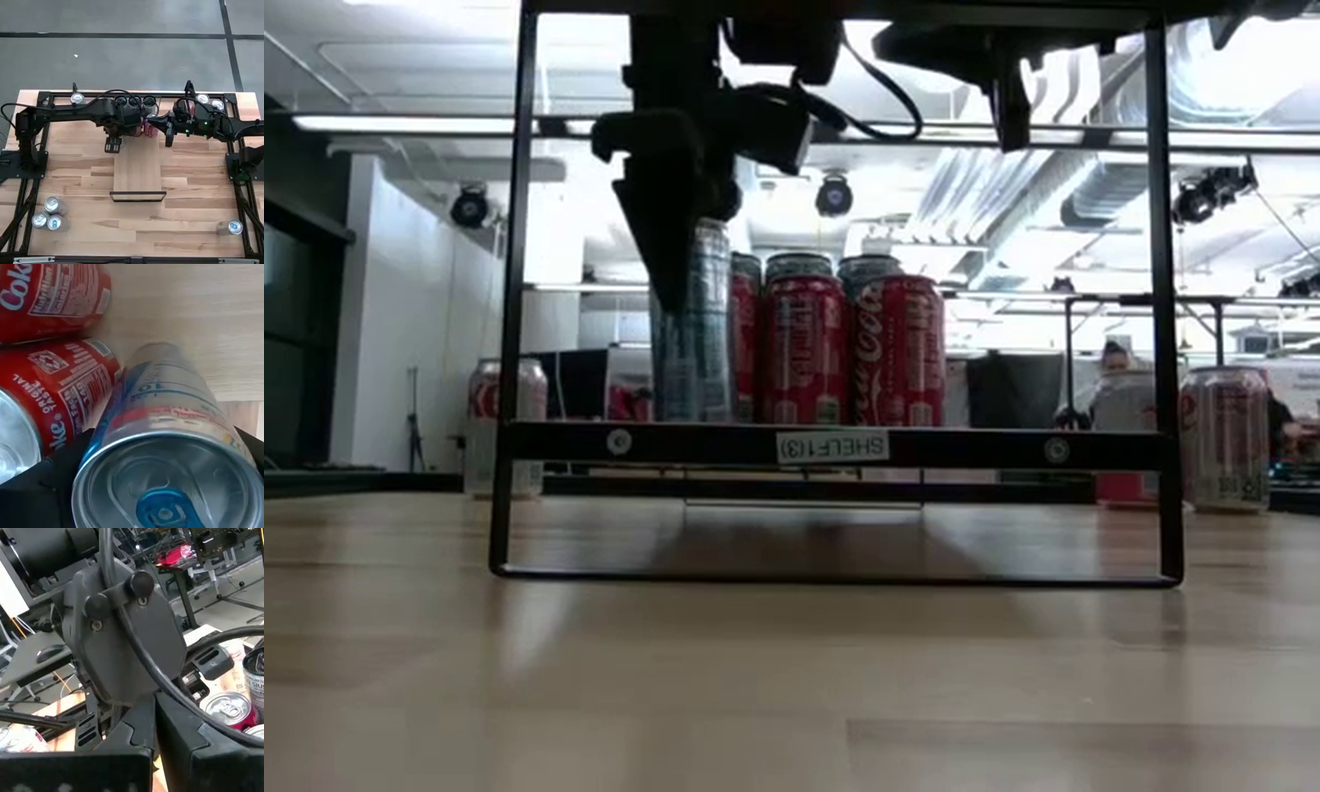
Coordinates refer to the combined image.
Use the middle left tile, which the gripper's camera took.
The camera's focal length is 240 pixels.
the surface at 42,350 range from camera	11.4 cm
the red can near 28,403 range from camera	8.4 cm
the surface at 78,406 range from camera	10.8 cm
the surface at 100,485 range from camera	7.0 cm
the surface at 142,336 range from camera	18.4 cm
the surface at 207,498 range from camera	6.8 cm
